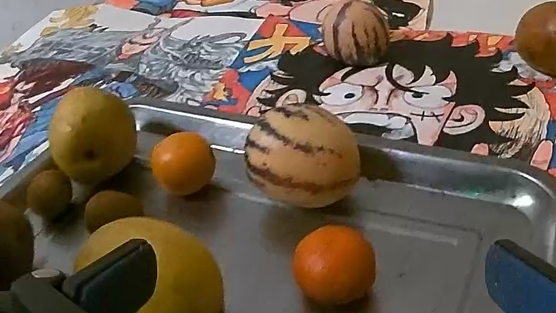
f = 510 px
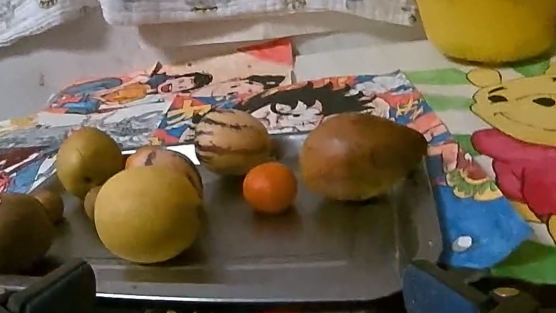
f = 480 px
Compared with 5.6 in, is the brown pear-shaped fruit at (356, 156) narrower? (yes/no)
yes
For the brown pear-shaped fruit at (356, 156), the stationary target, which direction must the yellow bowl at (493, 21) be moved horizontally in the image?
left
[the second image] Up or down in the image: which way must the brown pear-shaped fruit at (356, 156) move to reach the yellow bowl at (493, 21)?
up
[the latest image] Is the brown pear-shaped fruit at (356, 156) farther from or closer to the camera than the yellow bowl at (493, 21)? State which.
closer
